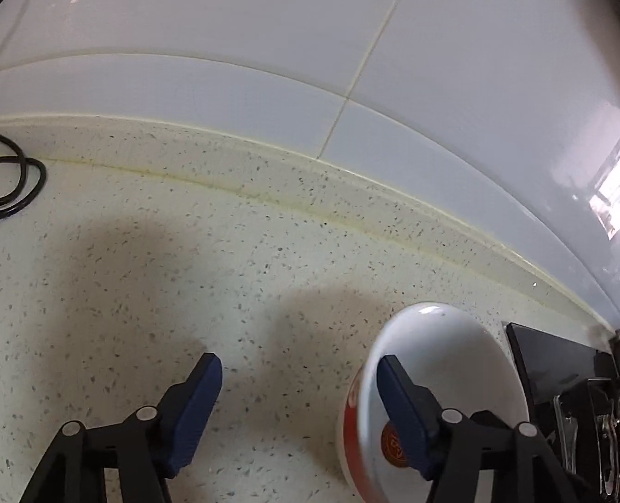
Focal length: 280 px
> Estimate how far from the lens the spot at (85, 190) is.
A. 7 centimeters
B. 15 centimeters
B. 15 centimeters
> Depth to the counter at (119, 289), please.
A. 23 centimeters
B. 82 centimeters
C. 43 centimeters
D. 12 centimeters
D. 12 centimeters
> How far are the counter at (119, 289) and the spot at (432, 147) from each other?
A. 13 centimeters
B. 22 centimeters
C. 4 centimeters
D. 7 centimeters
B. 22 centimeters
> Range to the spot at (321, 361)?
A. 14 centimeters
B. 2 centimeters
C. 8 centimeters
D. 4 centimeters
A. 14 centimeters
